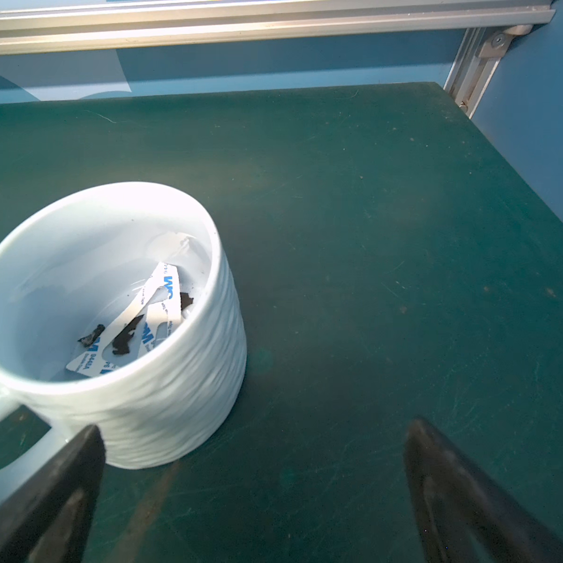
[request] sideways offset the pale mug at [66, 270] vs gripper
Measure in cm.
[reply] About 8.5 centimeters left.
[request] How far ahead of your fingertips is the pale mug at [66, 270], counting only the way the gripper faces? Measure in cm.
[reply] I'd say 7.3 centimeters.
